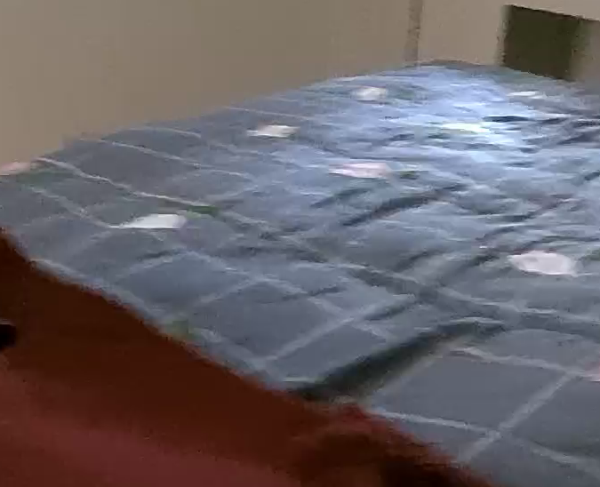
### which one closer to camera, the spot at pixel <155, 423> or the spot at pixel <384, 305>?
The spot at pixel <155, 423>.

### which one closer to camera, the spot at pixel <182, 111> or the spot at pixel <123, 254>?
The spot at pixel <123, 254>.

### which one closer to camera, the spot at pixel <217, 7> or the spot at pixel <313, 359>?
The spot at pixel <313, 359>.

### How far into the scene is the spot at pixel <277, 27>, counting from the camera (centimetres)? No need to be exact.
189 centimeters.

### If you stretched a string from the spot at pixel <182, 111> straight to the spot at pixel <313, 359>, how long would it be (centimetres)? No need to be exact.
149 centimeters.

